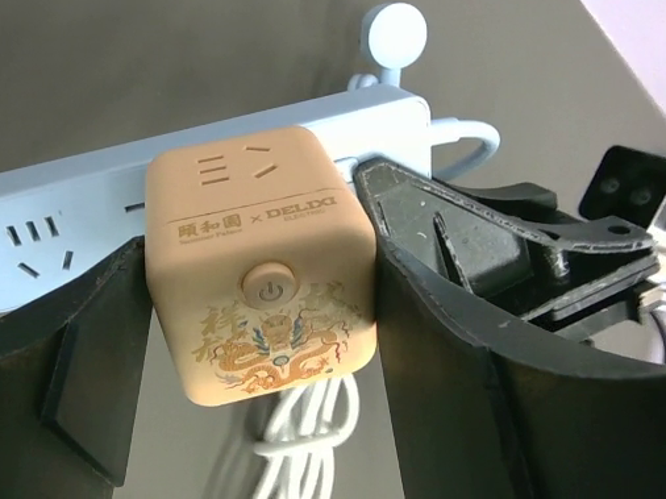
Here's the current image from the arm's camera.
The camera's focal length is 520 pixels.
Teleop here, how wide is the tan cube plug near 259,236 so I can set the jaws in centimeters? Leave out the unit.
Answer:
5.5
